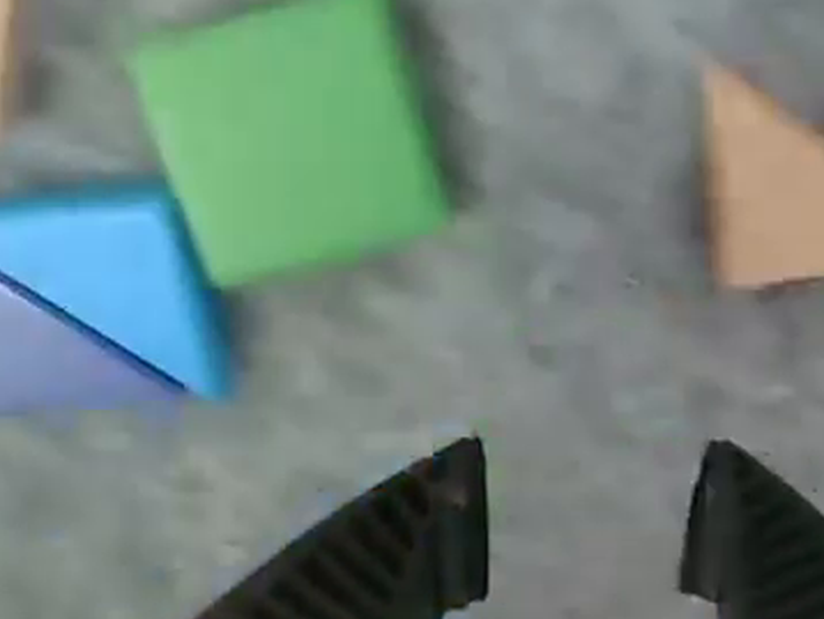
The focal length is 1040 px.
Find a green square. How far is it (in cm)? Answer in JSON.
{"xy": [284, 107], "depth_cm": 13.8}
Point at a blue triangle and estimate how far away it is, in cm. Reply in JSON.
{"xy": [107, 251], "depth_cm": 15.0}
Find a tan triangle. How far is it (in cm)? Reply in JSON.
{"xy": [802, 205], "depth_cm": 14.3}
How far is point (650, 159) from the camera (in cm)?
14.9
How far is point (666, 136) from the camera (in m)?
0.148
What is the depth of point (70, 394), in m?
0.162
